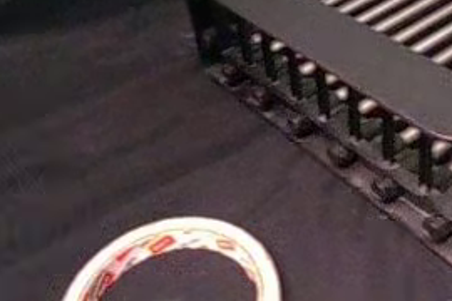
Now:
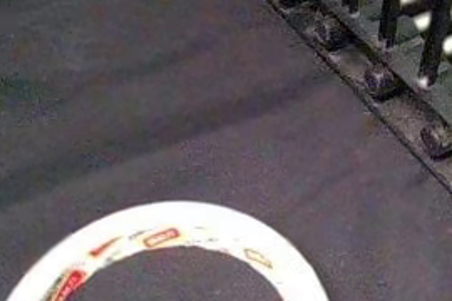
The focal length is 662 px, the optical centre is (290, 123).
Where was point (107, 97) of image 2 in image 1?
[115, 165]
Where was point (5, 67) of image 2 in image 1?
[41, 157]
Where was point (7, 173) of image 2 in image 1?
[53, 222]
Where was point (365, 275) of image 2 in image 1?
[297, 245]
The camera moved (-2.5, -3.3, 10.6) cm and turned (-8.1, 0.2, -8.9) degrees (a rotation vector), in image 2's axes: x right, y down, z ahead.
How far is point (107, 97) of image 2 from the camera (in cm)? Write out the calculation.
Same point in image 1: (115, 165)
Lens distortion: small
Without the rotation = (115, 165) rotated by (8.1, -0.2, 8.9) degrees = (115, 44)
Shift in y = 44 - 97 = -53 px
Pixels from centre = 44 - 123 = -79 px
Depth = (focal length · move down - pixels from centre · move ahead) / shift = (662 · (-3.3) - (-79) · 10.6) / (-53) = (-2184.6 - (-837.4)) / (-53) = -1347.2 / (-53) = 25.4 cm
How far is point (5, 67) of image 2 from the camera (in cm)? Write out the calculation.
Same point in image 1: (41, 157)
Lens distortion: small
Without the rotation = (41, 157) rotated by (8.1, -0.2, 8.9) degrees = (42, 24)
Shift in y = 24 - 67 = -43 px
Pixels from centre = 24 - 123 = -99 px
Depth = (focal length · move down - pixels from centre · move ahead) / shift = (662 · (-3.3) - (-99) · 10.6) / (-43) = (-2184.6 - (-1049.4)) / (-43) = -1135.2 / (-43) = 26.4 cm
